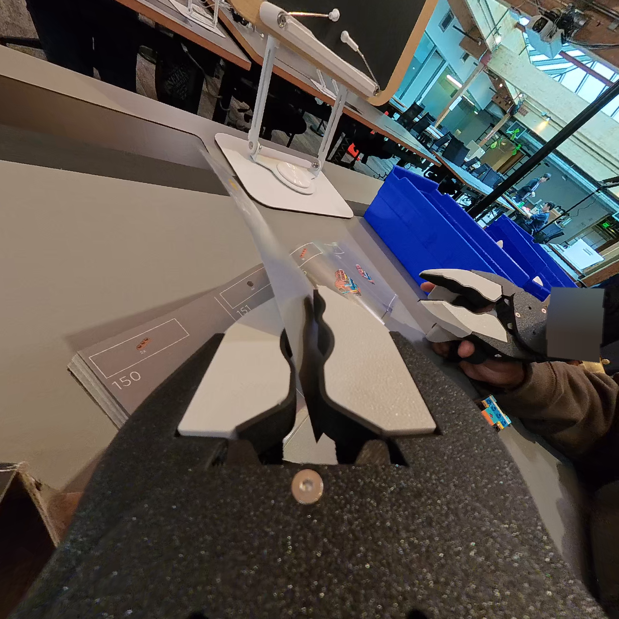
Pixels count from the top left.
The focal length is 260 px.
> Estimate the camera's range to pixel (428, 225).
42.7 centimeters.
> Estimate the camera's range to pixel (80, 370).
14.8 centimeters.
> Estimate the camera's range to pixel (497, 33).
497.5 centimeters.
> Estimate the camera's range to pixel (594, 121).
452.1 centimeters.
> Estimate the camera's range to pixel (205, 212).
28.4 centimeters.
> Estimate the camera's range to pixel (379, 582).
3.9 centimeters.
